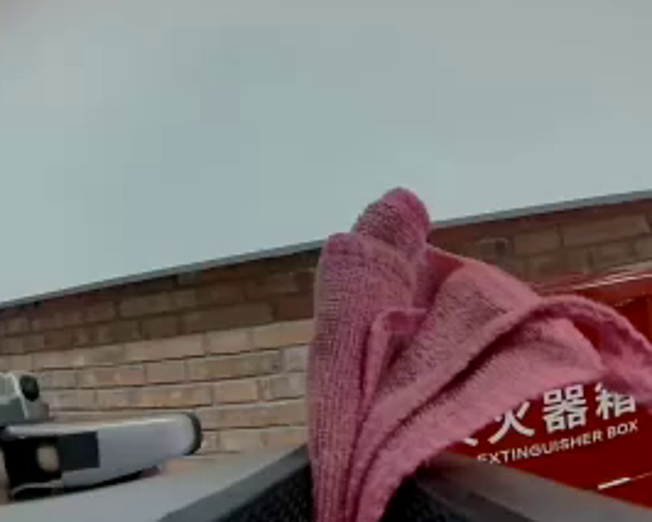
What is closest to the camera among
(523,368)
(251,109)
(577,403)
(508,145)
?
(523,368)

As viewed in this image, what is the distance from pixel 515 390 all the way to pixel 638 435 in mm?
389

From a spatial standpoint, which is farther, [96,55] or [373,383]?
[96,55]

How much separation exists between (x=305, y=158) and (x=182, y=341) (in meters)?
0.52

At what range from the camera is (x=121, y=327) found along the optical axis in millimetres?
900

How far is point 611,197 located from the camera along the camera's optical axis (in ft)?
2.00

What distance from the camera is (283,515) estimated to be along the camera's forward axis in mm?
77

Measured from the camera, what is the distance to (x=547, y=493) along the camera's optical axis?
0.06m

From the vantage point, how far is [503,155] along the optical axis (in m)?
0.65

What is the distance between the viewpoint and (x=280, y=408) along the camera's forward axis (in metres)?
0.80

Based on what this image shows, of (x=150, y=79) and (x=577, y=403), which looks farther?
(x=150, y=79)

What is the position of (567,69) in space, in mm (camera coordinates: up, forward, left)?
(412, 646, -512)

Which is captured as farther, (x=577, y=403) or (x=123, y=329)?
(x=123, y=329)

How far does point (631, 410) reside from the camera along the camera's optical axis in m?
0.29

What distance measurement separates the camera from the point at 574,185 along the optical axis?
0.62m

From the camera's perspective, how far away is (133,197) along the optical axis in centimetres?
77.2

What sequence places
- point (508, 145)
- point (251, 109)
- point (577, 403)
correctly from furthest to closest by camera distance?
point (251, 109) > point (508, 145) > point (577, 403)

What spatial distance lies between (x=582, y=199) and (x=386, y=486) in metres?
0.74

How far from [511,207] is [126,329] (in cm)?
93.9

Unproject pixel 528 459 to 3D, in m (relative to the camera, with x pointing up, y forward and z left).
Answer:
(-0.199, 0.313, -0.198)

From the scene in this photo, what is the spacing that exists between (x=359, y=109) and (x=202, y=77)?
1.226 ft

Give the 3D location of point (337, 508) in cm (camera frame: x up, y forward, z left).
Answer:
(-5.9, 8.0, -0.2)

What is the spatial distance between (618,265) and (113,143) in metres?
1.21
